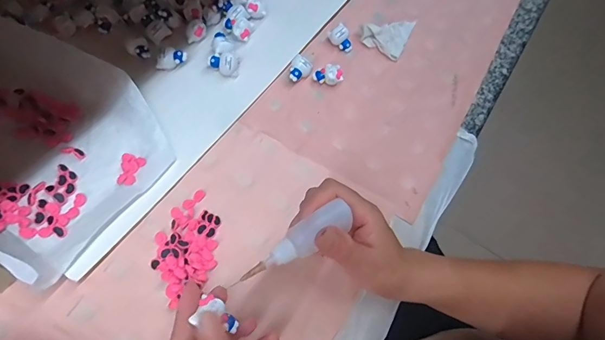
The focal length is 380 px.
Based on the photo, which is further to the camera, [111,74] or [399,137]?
[399,137]

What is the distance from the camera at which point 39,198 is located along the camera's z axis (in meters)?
0.343

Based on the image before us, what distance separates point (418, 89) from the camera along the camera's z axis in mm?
479

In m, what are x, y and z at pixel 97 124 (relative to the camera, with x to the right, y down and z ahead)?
(-0.211, -0.047, 0.389)

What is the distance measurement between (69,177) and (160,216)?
0.294 ft

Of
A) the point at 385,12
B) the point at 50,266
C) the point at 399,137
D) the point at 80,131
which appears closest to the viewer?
the point at 50,266

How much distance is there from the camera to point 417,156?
0.434m

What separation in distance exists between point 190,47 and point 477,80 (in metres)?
0.370

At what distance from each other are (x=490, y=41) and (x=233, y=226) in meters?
0.436

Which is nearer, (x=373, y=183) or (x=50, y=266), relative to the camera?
(x=50, y=266)

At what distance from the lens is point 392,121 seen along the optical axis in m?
0.452

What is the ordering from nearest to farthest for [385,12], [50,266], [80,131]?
[50,266] → [80,131] → [385,12]

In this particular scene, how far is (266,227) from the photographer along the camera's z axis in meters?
0.371

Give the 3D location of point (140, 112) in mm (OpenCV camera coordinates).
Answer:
(-168, -60, 391)

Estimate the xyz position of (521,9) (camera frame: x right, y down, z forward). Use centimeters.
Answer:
(34.0, -25.0, 58.6)

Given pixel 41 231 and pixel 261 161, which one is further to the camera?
pixel 261 161

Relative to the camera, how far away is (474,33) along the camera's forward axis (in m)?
0.527

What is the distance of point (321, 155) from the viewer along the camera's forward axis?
0.418 meters

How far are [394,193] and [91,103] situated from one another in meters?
0.335

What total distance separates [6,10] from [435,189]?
0.522 meters

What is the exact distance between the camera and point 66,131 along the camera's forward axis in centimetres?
37.8

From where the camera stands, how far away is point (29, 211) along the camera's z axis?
1.105 ft

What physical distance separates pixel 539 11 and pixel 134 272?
66.3 centimetres
